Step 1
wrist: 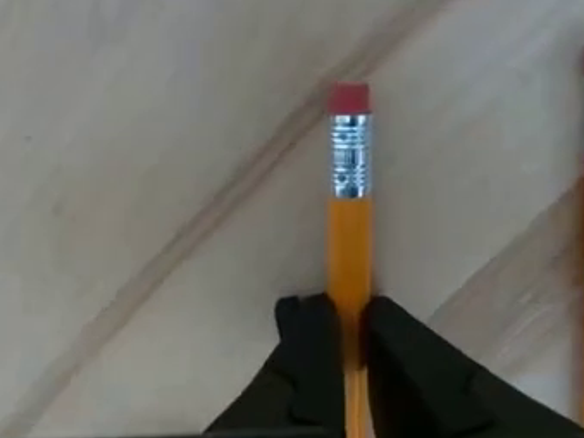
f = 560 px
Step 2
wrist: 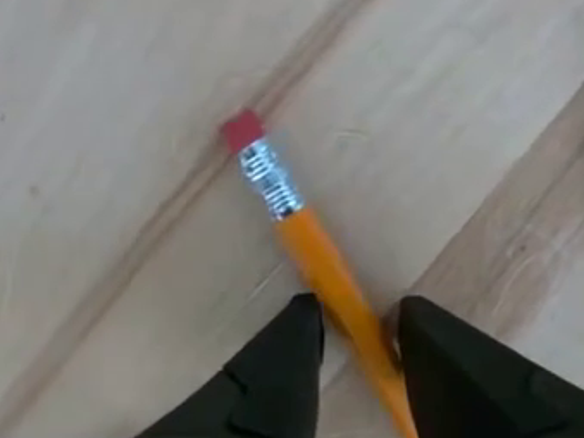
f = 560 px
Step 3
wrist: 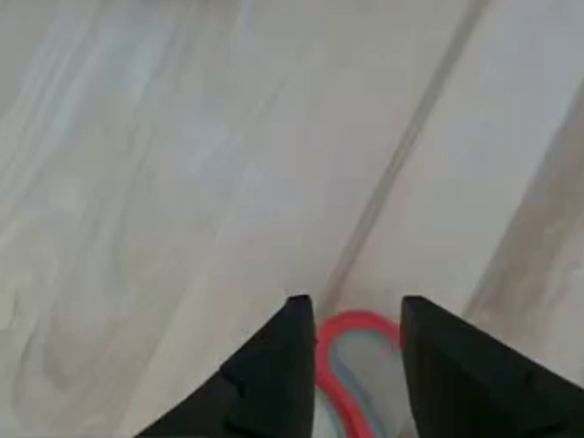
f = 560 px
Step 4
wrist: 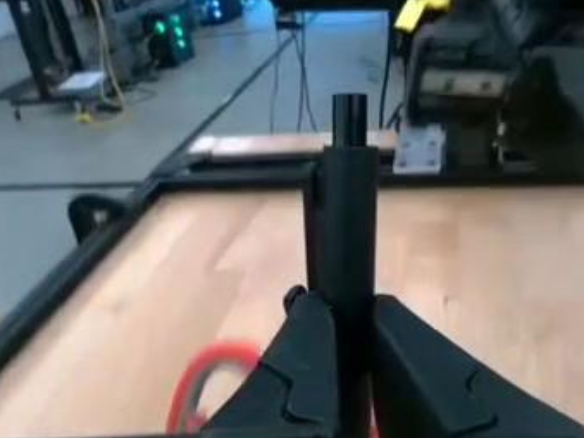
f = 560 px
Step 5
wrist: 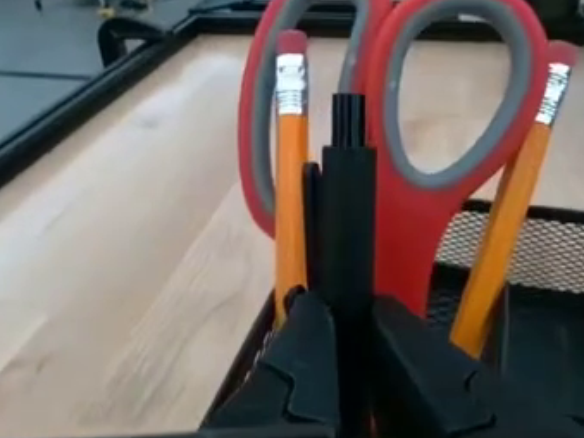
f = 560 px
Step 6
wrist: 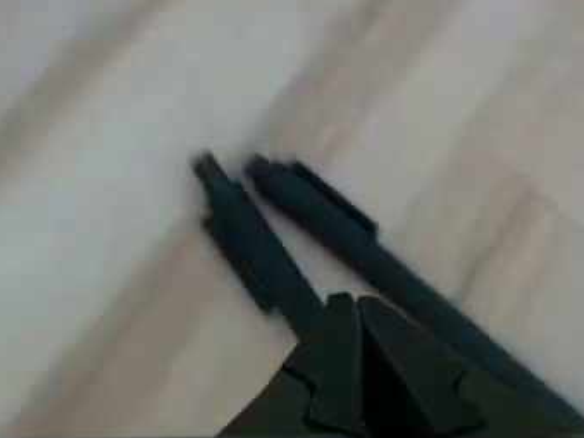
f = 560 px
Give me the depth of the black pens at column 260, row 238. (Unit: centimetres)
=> about 14.1 cm
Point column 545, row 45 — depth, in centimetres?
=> about 16.5 cm
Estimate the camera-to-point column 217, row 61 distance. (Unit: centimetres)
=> about 14.8 cm
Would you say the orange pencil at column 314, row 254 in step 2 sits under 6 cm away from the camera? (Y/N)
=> N
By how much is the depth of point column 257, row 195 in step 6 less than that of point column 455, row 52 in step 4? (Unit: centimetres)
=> 14.0 cm
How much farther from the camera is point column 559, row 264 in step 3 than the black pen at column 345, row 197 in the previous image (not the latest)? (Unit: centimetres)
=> 10.4 cm
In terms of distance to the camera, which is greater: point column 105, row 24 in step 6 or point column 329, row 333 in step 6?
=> point column 105, row 24 in step 6
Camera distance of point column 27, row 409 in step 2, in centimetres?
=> about 9.2 cm
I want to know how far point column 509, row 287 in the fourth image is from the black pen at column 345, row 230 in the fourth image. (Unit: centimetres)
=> about 38.5 cm
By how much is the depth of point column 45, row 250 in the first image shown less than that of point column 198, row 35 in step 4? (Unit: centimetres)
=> 552.1 cm
